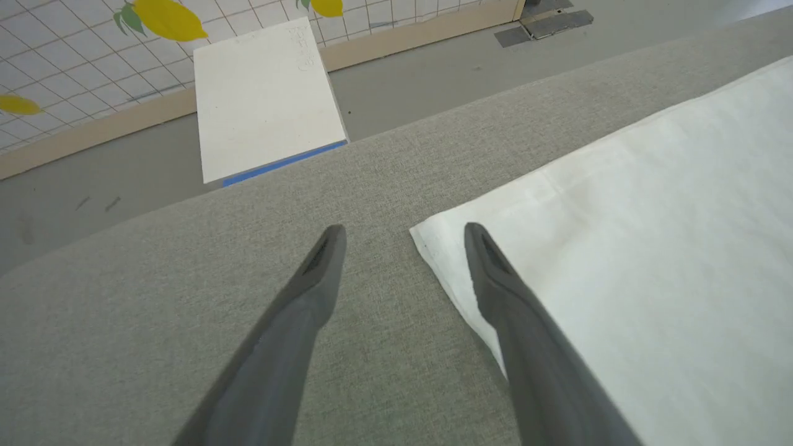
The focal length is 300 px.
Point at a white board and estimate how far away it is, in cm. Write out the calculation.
Pixel: (267, 93)
Opposite edges: (198, 122), (328, 78)
Span in the image = √((328 − 198)² + (122 − 78)²) = 137 px
Physical span ≈ 22.7 cm
Distance from the camera = focal length × physical span / span in the image = 300 × 22.7 / 137 = 49.7 cm
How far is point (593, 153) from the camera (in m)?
0.179
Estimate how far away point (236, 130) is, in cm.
48.2
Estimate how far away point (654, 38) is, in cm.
68.1
